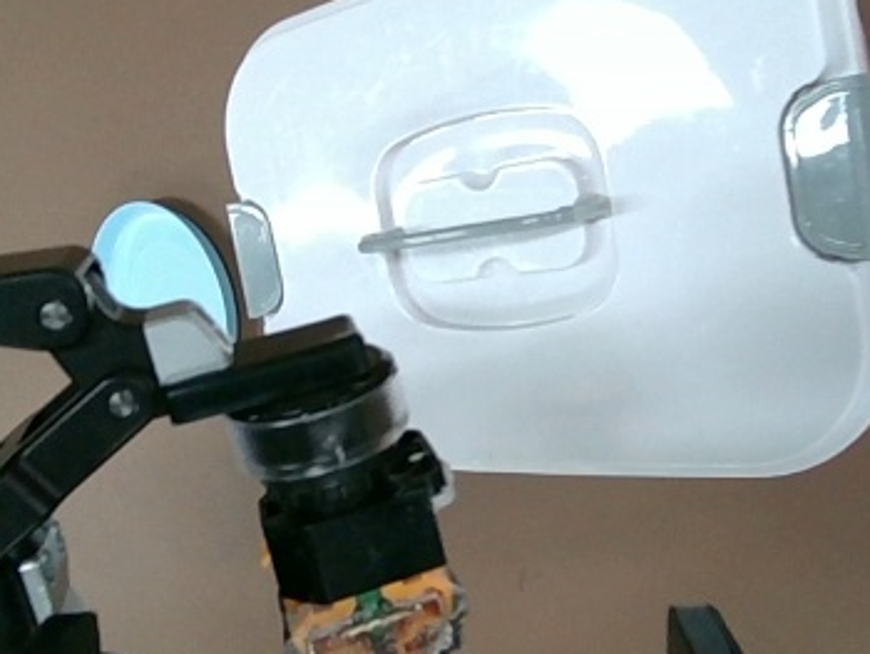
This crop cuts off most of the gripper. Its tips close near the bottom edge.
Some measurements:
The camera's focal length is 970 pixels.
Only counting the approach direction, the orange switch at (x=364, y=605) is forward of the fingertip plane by 2 inches.
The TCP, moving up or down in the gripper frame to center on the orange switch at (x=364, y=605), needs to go 1 inch down.
